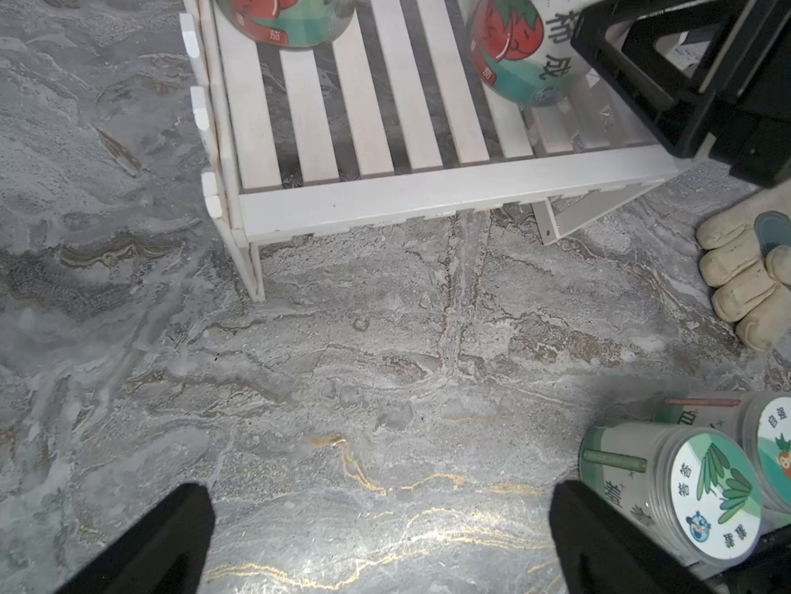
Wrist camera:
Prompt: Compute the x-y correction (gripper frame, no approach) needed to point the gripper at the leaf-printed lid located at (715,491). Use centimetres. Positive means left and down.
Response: -23.3, 14.5

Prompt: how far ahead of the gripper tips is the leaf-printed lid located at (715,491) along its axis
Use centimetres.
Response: 11.2

